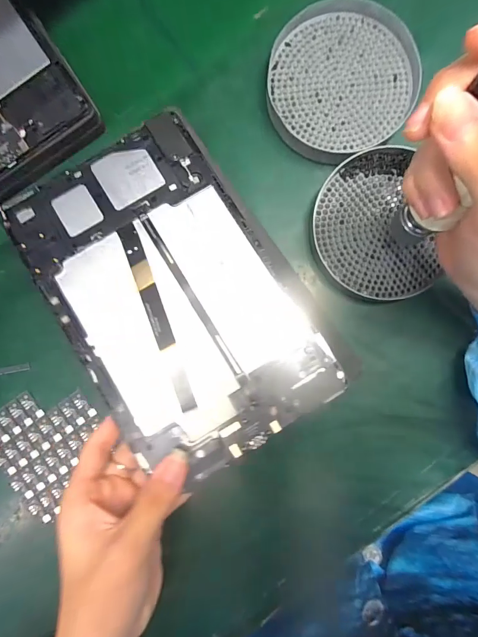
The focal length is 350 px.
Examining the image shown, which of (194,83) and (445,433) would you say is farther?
(194,83)

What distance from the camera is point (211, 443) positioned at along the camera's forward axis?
0.23m

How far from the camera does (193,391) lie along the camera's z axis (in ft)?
0.79

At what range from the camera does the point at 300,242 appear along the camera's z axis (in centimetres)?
29.9

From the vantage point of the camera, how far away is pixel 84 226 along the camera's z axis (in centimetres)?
26.5

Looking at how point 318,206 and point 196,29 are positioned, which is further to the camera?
point 196,29

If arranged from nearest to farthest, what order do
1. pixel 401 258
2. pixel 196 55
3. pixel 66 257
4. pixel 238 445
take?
1. pixel 238 445
2. pixel 66 257
3. pixel 401 258
4. pixel 196 55

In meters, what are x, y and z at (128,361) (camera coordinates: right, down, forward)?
(-0.076, 0.031, 0.240)

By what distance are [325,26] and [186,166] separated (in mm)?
163

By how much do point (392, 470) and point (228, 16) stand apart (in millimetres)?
406

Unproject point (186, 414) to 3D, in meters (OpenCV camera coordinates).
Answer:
(-0.036, 0.067, 0.237)

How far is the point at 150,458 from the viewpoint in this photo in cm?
22.9

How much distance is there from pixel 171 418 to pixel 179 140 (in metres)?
0.20

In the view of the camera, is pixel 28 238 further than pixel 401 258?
No

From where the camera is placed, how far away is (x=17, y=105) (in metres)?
0.29

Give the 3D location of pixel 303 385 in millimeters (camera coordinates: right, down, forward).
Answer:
(44, 47, 239)

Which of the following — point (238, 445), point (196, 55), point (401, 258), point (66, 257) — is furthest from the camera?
point (196, 55)

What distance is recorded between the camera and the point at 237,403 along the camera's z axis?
238mm

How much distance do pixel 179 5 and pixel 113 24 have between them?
2.23 inches

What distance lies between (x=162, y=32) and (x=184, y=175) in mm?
145

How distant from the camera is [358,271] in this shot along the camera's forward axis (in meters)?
0.29

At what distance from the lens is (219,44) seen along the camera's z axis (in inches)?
12.56

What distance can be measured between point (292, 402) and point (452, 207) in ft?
0.48
